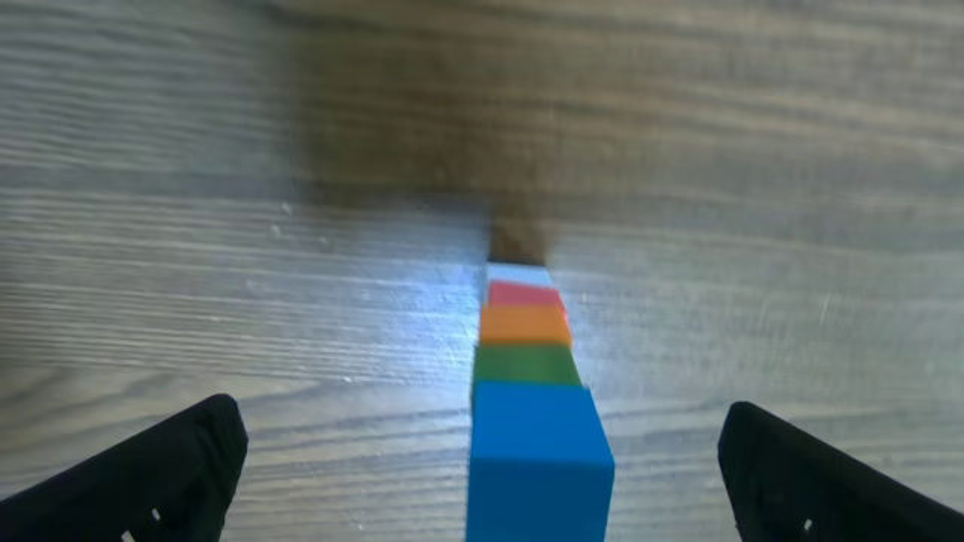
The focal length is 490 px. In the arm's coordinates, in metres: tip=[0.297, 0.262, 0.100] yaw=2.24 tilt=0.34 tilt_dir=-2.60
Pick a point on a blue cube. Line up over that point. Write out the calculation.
Blue cube: pixel (539, 450)
Spot straight below the gripper: (485, 411)
Gap right in the image ≈ 0.011 m
Gap up in the image ≈ -0.004 m
Image right, in the arm's axes = (cos(yaw), sin(yaw)) = (cos(2.24), sin(2.24)) = (-0.620, 0.784)
Image up, in the arm's axes = (-sin(yaw), cos(yaw)) = (-0.784, -0.620)
Move = gap right × image right + gap up × image up = 0.011 × (-0.620, 0.784) + (-0.004) × (-0.784, -0.620) = (-0.004, 0.011) m
Target = tip + move = (0.297, 0.262) + (-0.004, 0.011) = (0.293, 0.273) m
Length of the move = √((-0.004)² + 0.011²) = 0.012 m
Lined up to begin with (within 0.02 m)? 0.012 < 0.02, so yes
